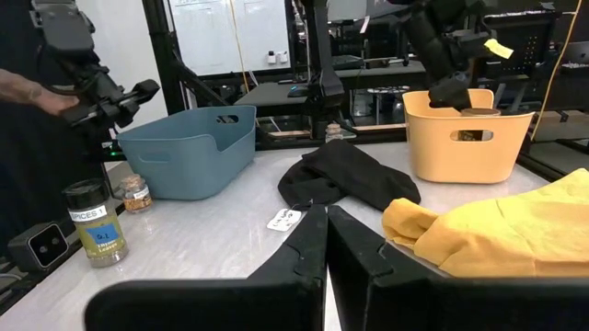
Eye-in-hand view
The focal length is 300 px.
the depth at the spot at column 189, row 130?
=> 71.6 centimetres
Taking depth into account, what's the distance between the spot at column 421, row 88 and the spot at column 410, row 174?
=> 66.2 centimetres
How far apart are the spot at column 404, row 14 and the spot at column 346, row 290 in real space, point to point?
=> 53.0 centimetres
Tell me if the spot at column 410, row 174 is farther away than the spot at column 349, row 64. (yes/no)
=> No
In this photo, does the spot at column 404, row 14 lie less than 33 centimetres from the point the shot was taken from? (yes/no)
=> No
What's the distance from my viewpoint to the spot at column 421, row 88?
=> 109.6 centimetres
